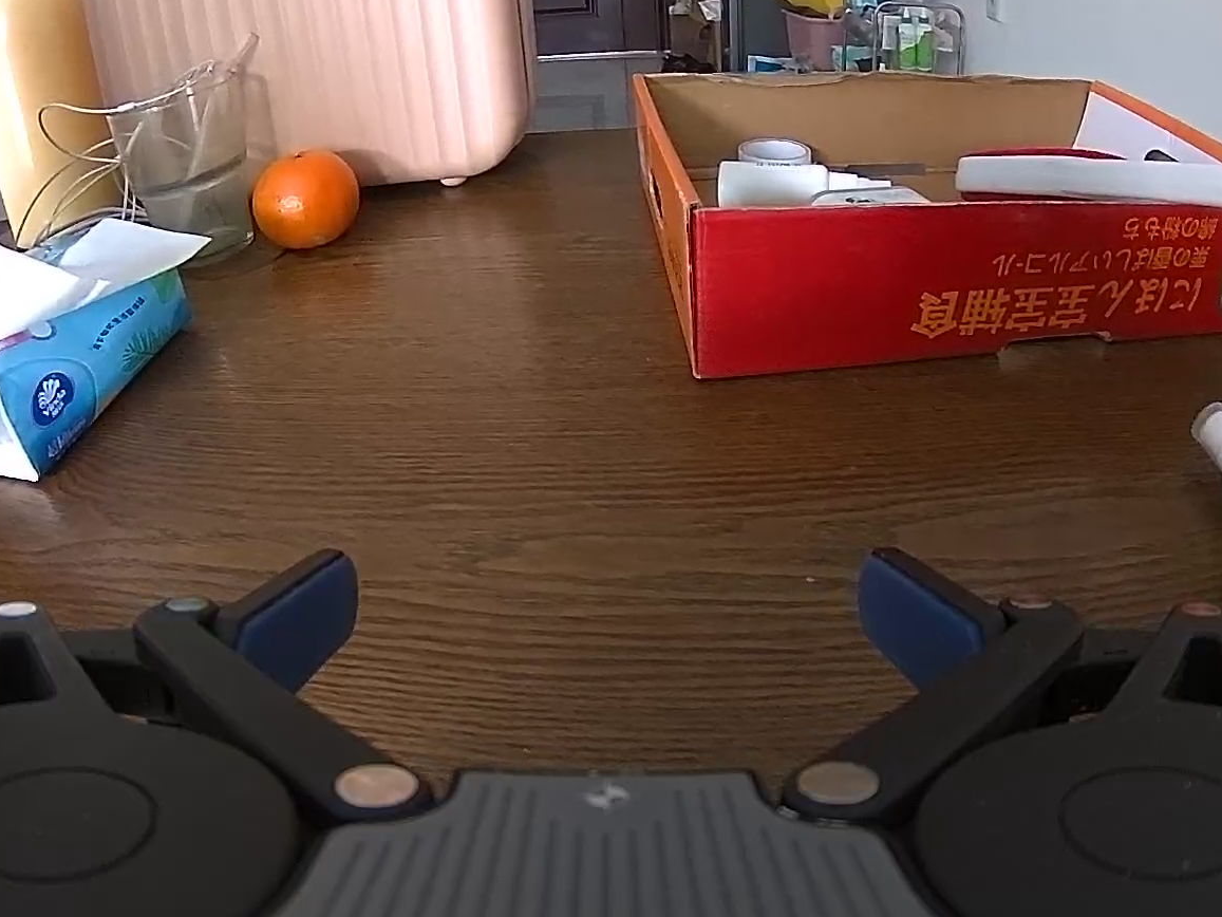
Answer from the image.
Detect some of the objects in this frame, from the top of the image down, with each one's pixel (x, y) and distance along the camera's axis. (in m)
clear glass pitcher: [180, 157], 0.415 m
white plastic bottle: [739, 183], 0.423 m
orange fruit: [308, 199], 0.418 m

